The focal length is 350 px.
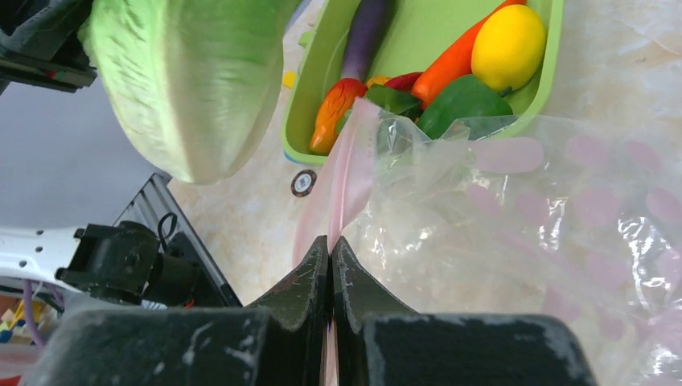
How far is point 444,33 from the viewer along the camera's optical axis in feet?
1.45

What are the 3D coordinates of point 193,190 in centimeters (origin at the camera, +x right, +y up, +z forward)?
(-25.6, 0.9, 60.1)

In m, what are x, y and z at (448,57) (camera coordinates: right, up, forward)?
(0.114, 0.146, 0.367)

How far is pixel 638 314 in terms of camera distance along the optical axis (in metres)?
0.23

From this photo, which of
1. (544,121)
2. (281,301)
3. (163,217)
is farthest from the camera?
(163,217)

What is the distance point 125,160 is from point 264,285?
0.43 m

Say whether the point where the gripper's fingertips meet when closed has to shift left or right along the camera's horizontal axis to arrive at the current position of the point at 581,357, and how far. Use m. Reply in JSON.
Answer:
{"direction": "right", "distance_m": 0.026}

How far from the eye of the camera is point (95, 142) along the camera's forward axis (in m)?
0.61

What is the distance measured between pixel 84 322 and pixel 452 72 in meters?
0.38

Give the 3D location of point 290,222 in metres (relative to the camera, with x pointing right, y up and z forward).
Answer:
(-0.065, -0.034, 0.446)

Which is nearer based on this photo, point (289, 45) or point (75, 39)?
point (75, 39)

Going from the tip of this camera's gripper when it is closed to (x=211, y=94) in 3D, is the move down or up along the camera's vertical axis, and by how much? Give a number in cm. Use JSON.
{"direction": "up", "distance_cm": 7.3}

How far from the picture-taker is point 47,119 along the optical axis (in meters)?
0.55

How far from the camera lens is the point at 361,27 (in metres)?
0.47

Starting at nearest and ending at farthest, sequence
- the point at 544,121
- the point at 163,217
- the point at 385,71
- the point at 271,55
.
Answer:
the point at 271,55 → the point at 544,121 → the point at 385,71 → the point at 163,217

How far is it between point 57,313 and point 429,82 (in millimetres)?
771

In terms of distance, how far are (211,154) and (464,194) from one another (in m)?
0.22

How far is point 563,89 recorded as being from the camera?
0.33 m

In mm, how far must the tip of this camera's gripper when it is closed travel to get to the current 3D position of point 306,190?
308

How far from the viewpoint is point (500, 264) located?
28.8 centimetres

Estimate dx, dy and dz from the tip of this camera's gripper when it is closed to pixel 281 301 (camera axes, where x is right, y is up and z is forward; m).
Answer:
(-0.010, -0.005, -0.067)

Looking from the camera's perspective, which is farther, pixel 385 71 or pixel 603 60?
pixel 385 71

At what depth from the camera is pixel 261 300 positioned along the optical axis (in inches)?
3.28

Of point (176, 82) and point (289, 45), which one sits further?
point (289, 45)

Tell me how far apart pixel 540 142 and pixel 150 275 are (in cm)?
44.6

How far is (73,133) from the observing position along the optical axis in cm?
58.0

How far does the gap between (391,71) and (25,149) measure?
0.59m
